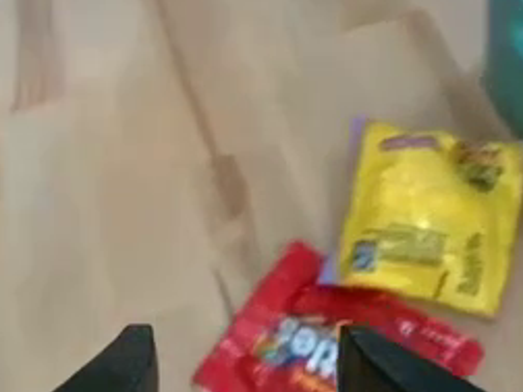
Operator: How far should the jaws open to grab the yellow packet near [441, 185]?
Robot: around 6.3 cm
Operator: Judging from the image, how far is the red candy packet near [266, 376] from the yellow packet near [441, 185]?
Robot: around 9.9 cm
Operator: Depth to the red candy packet near [266, 376], please.
Robot: around 25.4 cm
